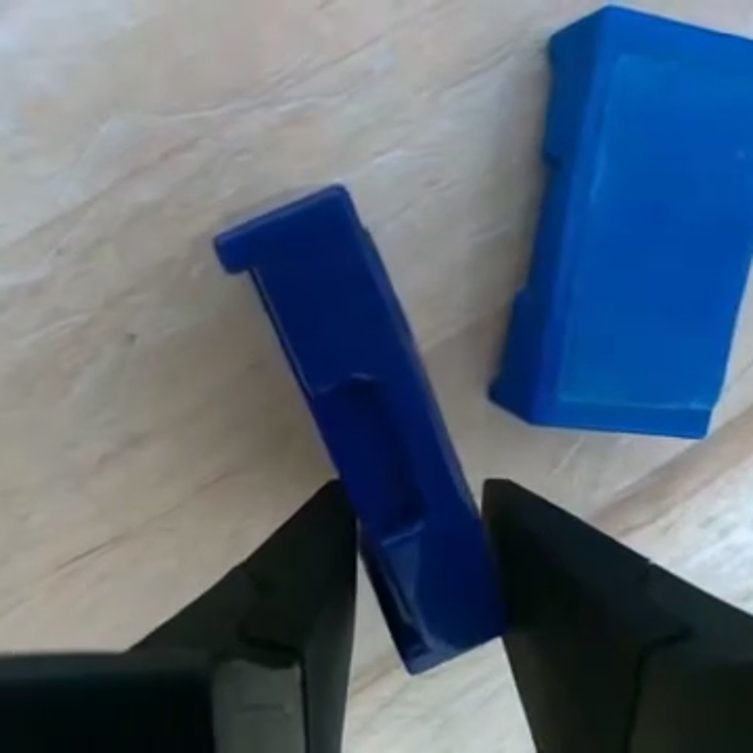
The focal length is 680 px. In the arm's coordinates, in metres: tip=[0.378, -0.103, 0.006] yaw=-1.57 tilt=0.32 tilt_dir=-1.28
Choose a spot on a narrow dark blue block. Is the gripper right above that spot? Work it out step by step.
Narrow dark blue block: pixel (360, 411)
Spot straight below the gripper: (415, 501)
Error right in the image ≈ -0.017 m
Error up in the image ≈ 0.023 m
Image right, in the arm's axes = (cos(yaw), sin(yaw)) = (cos(-1.57), sin(-1.57)) = (0.001, -1.000)
Image up, in the arm's axes = (-sin(yaw), cos(yaw)) = (1.000, 0.001)
Move = error right · image right + error up · image up = -0.017 · (0.001, -1.000) + 0.023 · (1.000, 0.001) = (0.023, 0.017) m
New position = tip + move = (0.378, -0.103) + (0.023, 0.017) = (0.401, -0.086) m
Distance to move = √(0.023² + 0.017²) = 0.029 m
Lined up (within 0.02 m)? 0.029 ≥ 0.02, so no
